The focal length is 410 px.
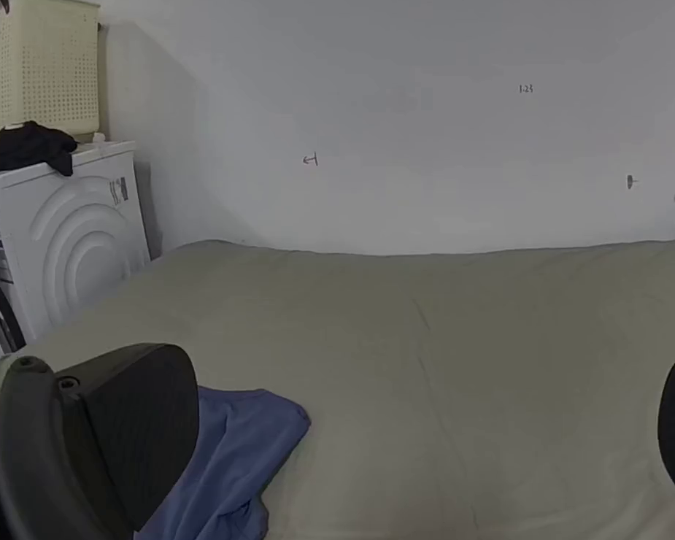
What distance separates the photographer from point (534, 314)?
774 millimetres

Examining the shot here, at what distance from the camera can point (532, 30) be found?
35.33 inches

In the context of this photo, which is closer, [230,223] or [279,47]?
[279,47]

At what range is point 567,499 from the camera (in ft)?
1.307

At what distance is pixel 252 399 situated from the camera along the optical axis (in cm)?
63.2

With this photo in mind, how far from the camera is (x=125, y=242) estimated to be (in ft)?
4.067

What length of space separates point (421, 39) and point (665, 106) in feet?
2.526

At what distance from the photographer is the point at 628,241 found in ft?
3.485

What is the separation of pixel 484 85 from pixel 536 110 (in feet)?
0.544

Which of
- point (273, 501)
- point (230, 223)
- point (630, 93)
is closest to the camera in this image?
point (273, 501)

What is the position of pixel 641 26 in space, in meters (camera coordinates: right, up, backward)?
(0.850, 0.660, -0.796)

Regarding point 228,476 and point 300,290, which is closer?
point 228,476

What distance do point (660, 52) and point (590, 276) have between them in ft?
2.340

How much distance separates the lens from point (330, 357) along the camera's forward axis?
0.739m

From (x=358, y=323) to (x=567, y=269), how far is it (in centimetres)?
53.5

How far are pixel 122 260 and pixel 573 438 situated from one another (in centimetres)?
125.8

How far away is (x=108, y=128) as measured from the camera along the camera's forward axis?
4.506 ft

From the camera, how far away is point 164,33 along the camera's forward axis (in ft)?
3.867

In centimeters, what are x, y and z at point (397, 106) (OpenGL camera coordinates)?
(16.0, 45.5, -108.2)

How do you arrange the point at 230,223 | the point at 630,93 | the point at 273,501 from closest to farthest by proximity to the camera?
the point at 273,501 < the point at 630,93 < the point at 230,223

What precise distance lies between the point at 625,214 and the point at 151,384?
4.317ft

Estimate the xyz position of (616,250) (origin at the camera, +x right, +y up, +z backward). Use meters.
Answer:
(0.758, 0.017, -0.965)

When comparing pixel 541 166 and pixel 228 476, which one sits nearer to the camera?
pixel 228 476
